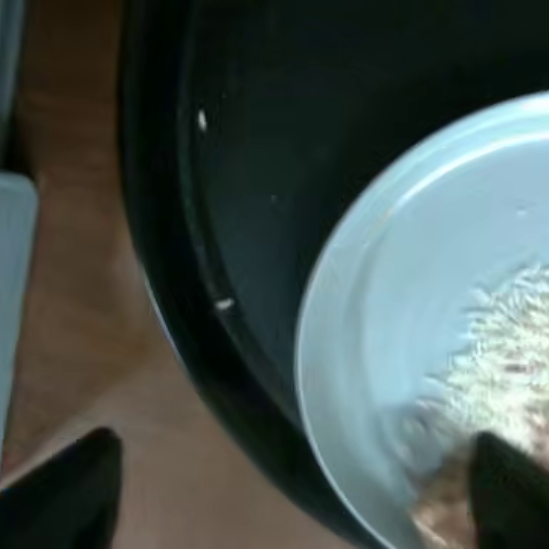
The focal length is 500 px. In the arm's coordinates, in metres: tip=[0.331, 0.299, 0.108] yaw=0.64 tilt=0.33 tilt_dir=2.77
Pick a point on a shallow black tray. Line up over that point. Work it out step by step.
Shallow black tray: pixel (284, 92)
Where the gripper would land: (340, 321)
Offset right in the image ≈ -0.023 m
Offset up in the image ≈ 0.088 m
Image right, in the arm's axes = (cos(yaw), sin(yaw)) = (cos(0.64), sin(0.64)) = (0.802, 0.597)
Image up, in the arm's axes = (-sin(yaw), cos(yaw)) = (-0.597, 0.802)
Move = offset right · image right + offset up · image up = -0.023 · (0.802, 0.597) + 0.088 · (-0.597, 0.802) = (-0.071, 0.057) m
Goal = tip + move = (0.331, 0.299) + (-0.071, 0.057) = (0.260, 0.356) m
Length of the move = √((-0.071)² + 0.057²) = 0.091 m
Already lined up (within 0.02 m)? 0.091 ≥ 0.02, so no
